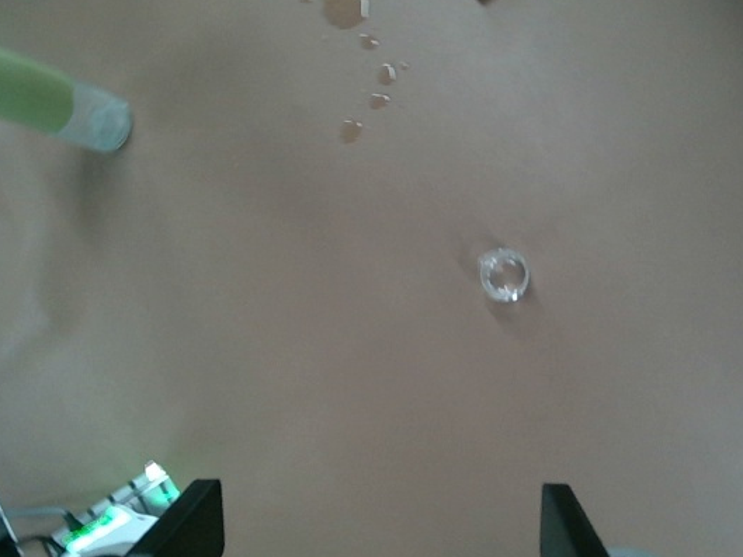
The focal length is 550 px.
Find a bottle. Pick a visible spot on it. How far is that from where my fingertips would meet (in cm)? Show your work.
Where the fingertips would meet: pixel (386, 495), depth ≈ 16.4 cm
Bottle: pixel (11, 84), depth ≈ 54.6 cm
Forward = object depth − fingertip depth = 54.6 − 16.4 = 38.2 cm
Right of the fingertips ≈ -40.5 cm
Down from the fingertips ≈ -27.5 cm
Distance = √(forward² + right² + down²) = √(38.2² + (-40.5)² + (-27.5)²) = 62.1 cm
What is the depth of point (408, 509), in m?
0.601
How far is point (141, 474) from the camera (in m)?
0.691
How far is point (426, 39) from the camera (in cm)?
59.2
